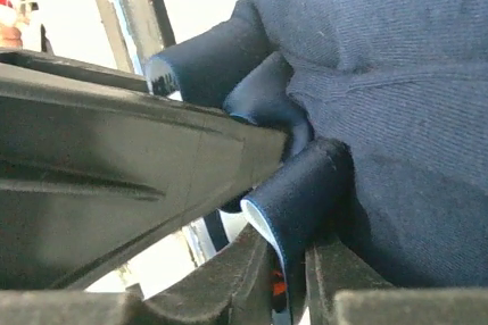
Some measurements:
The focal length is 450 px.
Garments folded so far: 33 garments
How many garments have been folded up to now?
So far, 33 garments have been folded.
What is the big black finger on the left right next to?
It is right next to the folds of the navy blue fabric.
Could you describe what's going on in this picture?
A close-up shows dark navy ribbed fabric, bunched up with rolled, curling edges, right beside a black gripper finger. More dark gripper parts run along the bottom edge. The background is bright and pale, with a few blurry bits of red and grey.
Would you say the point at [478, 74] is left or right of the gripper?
right
